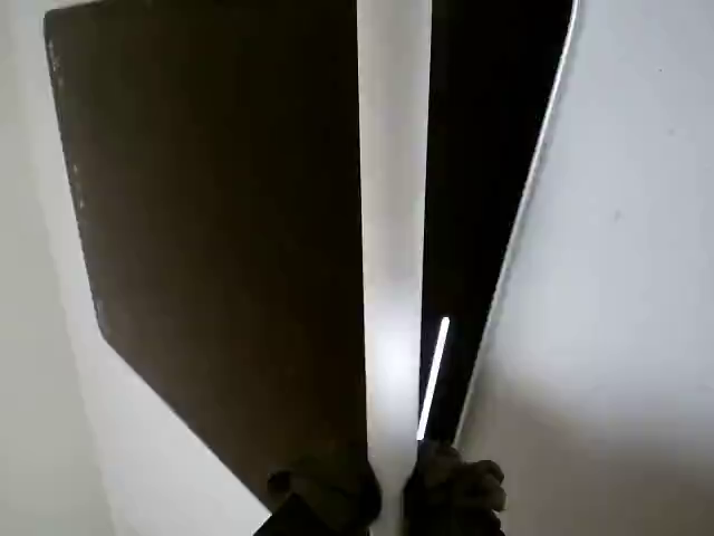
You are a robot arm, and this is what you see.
* **depth at the point at [598, 441]:** 11.4 cm
* **depth to the point at [549, 496]:** 12.7 cm
* **distance camera to the point at [623, 72]:** 8.9 cm
* **front-most of the point at [610, 212], the point at [507, 422]:** The point at [610, 212]
* **measured depth of the point at [570, 371]:** 11.3 cm
* **the point at [654, 433] depth from viewpoint:** 10.4 cm
